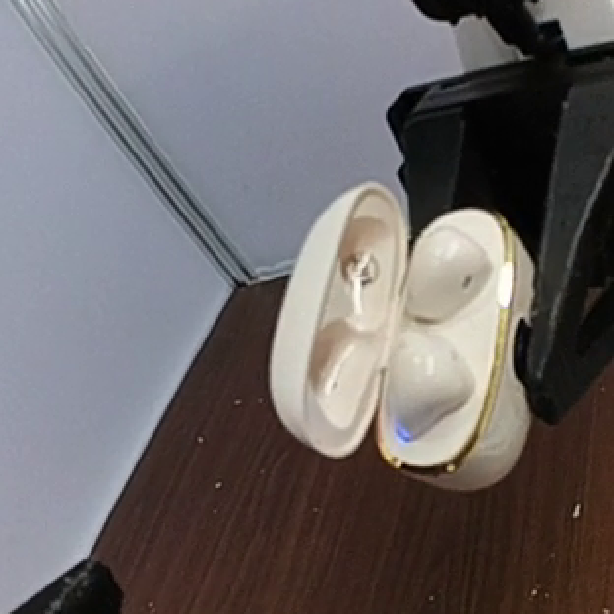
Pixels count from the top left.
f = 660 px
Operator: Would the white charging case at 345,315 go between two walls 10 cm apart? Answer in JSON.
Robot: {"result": true}
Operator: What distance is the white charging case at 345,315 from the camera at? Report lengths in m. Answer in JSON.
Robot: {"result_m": 0.126}
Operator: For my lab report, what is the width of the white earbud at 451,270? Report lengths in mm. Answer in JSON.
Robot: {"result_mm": 18}
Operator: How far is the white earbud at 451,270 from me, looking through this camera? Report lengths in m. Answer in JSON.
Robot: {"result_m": 0.119}
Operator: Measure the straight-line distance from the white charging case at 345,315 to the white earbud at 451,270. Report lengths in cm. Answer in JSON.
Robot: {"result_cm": 2.3}
